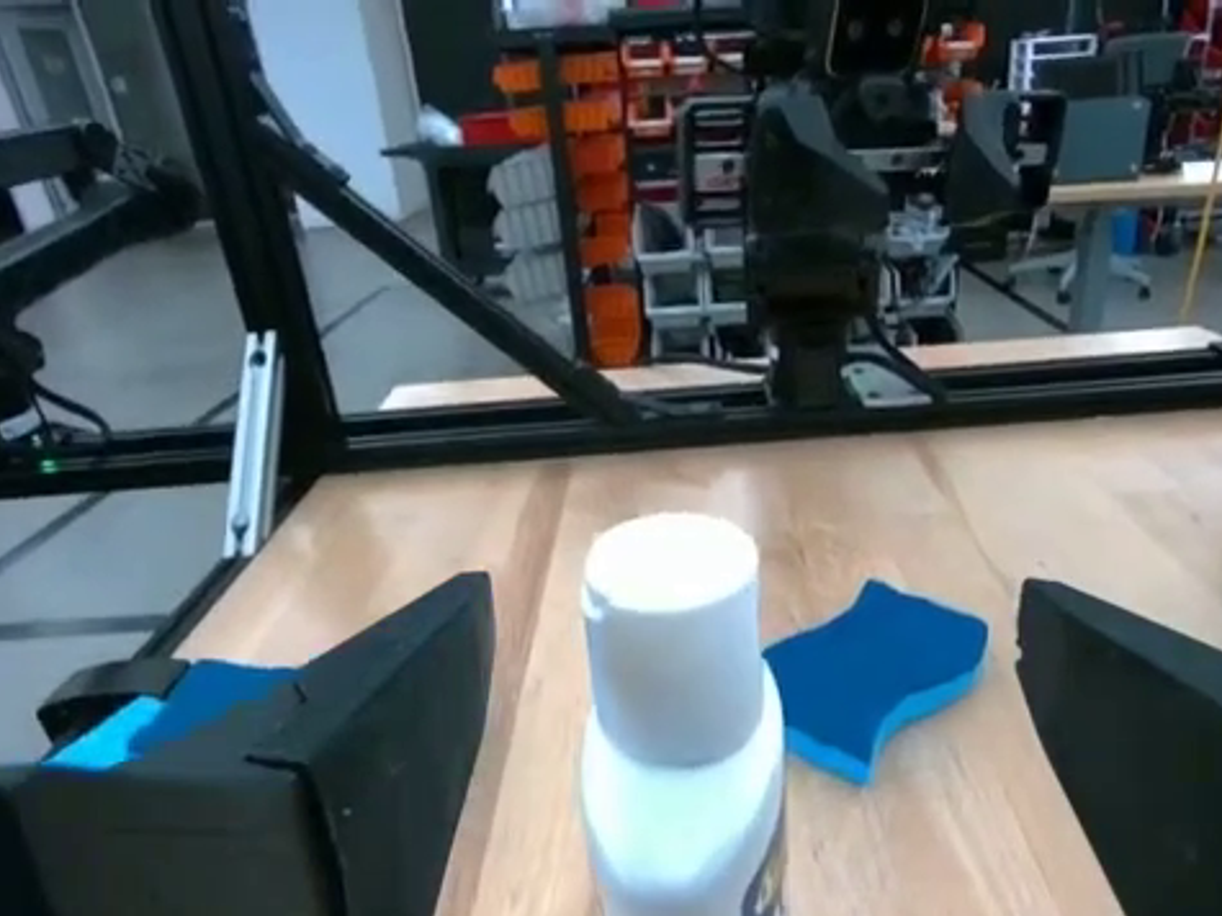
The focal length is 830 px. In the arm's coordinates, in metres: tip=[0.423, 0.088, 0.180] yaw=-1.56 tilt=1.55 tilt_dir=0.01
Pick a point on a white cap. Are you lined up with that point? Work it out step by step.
White cap: pixel (677, 598)
Spot straight below the gripper: (777, 806)
Gap right in the image ≈ -0.011 m
Gap up in the image ≈ 0.003 m
Image right, in the arm's axes = (cos(yaw), sin(yaw)) = (cos(-1.56), sin(-1.56)) = (0.011, -1.000)
Image up, in the arm's axes = (-sin(yaw), cos(yaw)) = (1.000, 0.011)
Move = gap right · image right + gap up · image up = -0.011 · (0.011, -1.000) + 0.003 · (1.000, 0.011) = (0.003, 0.011) m
Goal = tip + move = (0.423, 0.088) + (0.003, 0.011) = (0.426, 0.099) m
Distance to move = √(0.003² + 0.011²) = 0.011 m
Lined up (within 0.02 m)? 0.011 < 0.02, so yes
